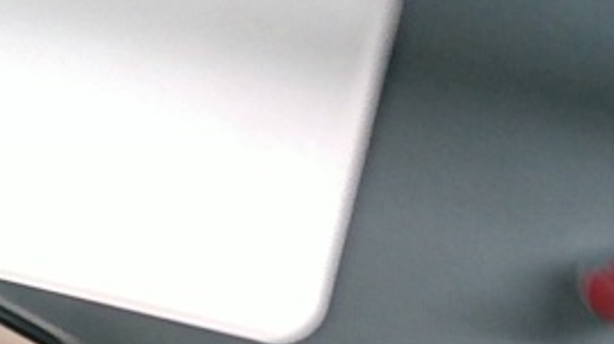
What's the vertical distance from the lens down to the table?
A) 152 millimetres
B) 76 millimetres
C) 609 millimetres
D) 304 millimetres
C)
